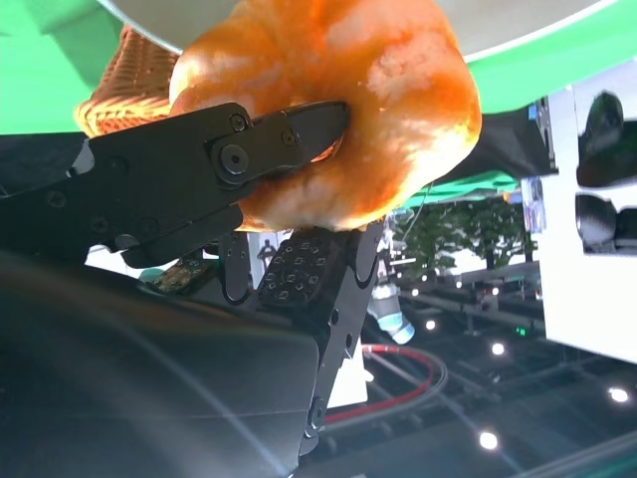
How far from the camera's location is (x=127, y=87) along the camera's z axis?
242 millimetres

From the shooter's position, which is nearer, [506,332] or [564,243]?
[564,243]

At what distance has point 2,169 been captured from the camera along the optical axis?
0.689m

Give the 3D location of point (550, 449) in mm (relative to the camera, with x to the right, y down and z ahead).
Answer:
(2145, 2001, 3614)

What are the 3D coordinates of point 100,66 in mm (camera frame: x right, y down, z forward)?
(-194, -149, 331)

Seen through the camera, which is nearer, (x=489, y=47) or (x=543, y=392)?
(x=489, y=47)

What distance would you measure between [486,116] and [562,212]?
2.109m

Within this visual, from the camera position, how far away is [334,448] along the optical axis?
4.333m

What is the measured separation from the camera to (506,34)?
0.181m

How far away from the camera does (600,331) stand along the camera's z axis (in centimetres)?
238.5

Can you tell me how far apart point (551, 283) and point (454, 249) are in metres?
1.809

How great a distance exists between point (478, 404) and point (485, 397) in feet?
0.566

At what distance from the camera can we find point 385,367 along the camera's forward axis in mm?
6165

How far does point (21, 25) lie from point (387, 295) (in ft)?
3.429

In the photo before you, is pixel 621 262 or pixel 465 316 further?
pixel 465 316

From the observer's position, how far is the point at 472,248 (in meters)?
4.590

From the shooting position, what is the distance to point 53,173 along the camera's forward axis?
2.350 ft
